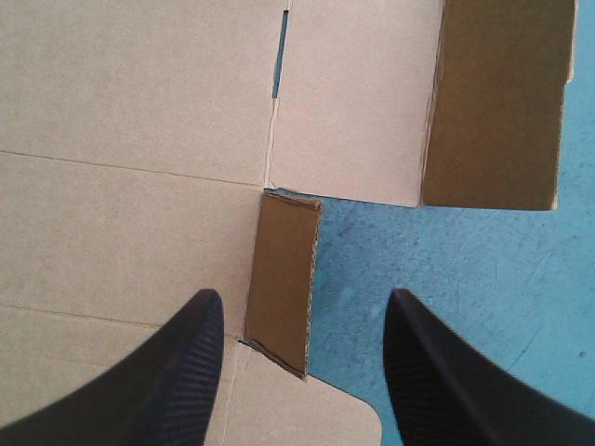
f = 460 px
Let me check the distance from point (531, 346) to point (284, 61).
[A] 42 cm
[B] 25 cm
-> [B] 25 cm
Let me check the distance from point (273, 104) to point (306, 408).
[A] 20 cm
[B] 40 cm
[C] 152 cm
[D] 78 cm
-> [A] 20 cm
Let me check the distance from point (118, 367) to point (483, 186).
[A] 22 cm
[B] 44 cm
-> [A] 22 cm
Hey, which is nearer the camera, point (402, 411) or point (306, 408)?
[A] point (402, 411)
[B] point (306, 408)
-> [A] point (402, 411)
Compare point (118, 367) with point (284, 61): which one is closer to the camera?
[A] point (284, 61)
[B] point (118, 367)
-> [B] point (118, 367)
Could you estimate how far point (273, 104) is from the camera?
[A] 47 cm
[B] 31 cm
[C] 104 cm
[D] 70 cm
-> [B] 31 cm
